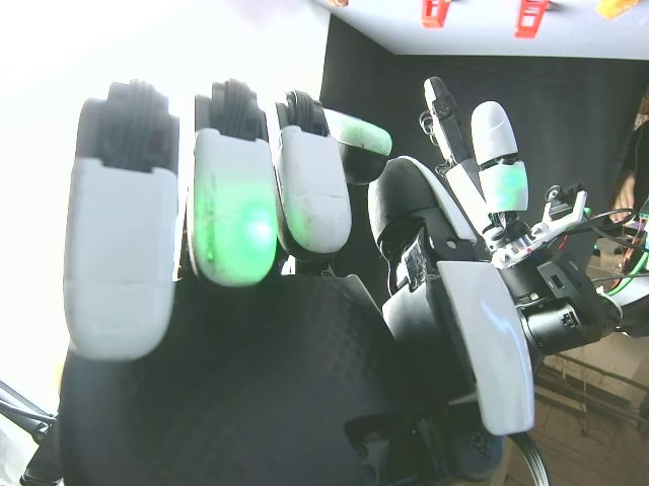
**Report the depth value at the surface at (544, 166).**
The estimated depth of the surface at (544, 166) from the camera is 77.1 cm.

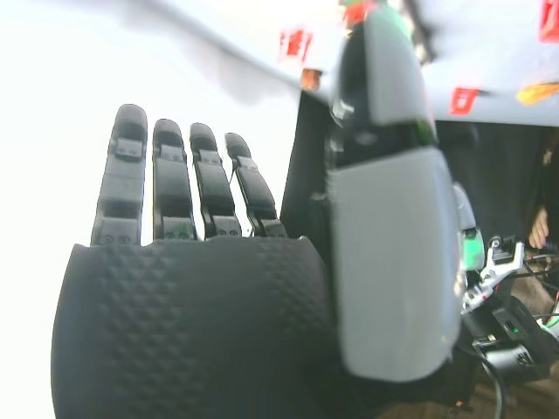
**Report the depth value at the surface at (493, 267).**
The estimated depth of the surface at (493, 267) from the camera is 38.2 cm.

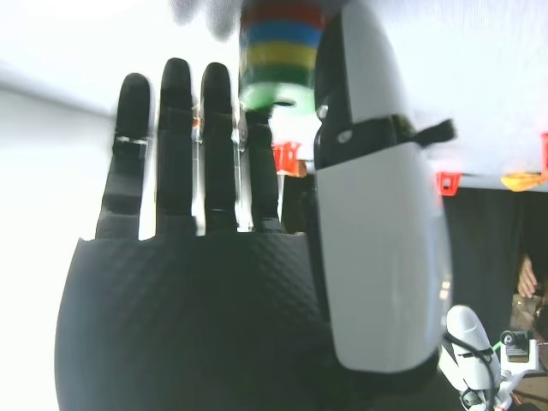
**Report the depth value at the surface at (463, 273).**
The estimated depth of the surface at (463, 273) from the camera is 76.4 cm.

